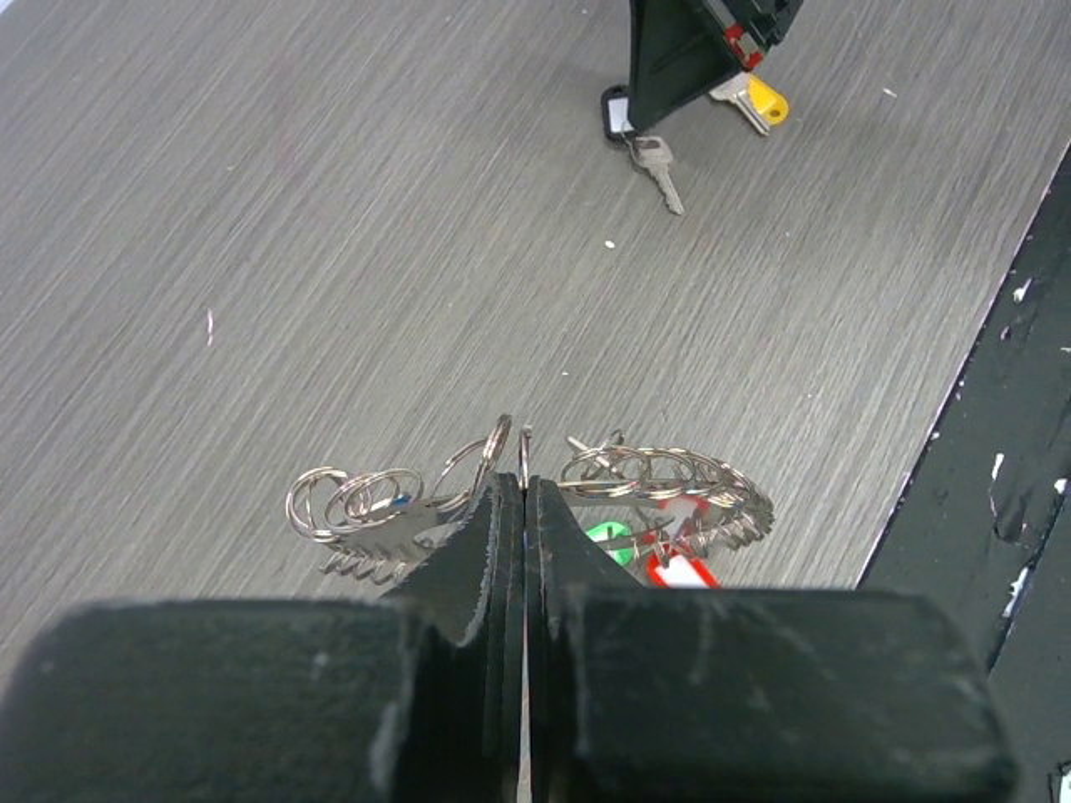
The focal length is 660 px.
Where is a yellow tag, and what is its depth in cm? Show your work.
Position in the image: (772, 104)
Endpoints: (750, 84), (784, 118)
Apparent size = √((784 − 750)² + (118 − 84)²) = 48 px
Actual size ≈ 2.9 cm
Distance from the camera = focal length × actual size ÷ apparent size = 660 × 2.9 ÷ 48 = 39.9 cm
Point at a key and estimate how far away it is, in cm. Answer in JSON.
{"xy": [653, 154], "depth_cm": 38.1}
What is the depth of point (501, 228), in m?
0.382
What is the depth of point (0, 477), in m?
0.378
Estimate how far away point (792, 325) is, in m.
0.340
